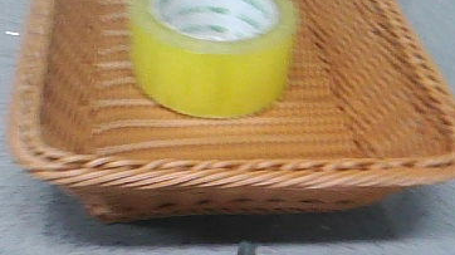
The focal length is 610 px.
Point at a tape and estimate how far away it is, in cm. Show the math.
Location: (185, 57)
Edge pixels: (131, 33), (291, 51)
Apparent size = sqrt((291 - 131)**2 + (51 - 33)**2) = 161 px
Real size ~ 10.2 cm
Distance from the camera = focal length * real size / apparent size = 610 * 10.2 / 161 = 38.6 cm
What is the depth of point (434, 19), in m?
0.553
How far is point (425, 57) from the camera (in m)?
0.382
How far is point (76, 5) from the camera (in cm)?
44.3
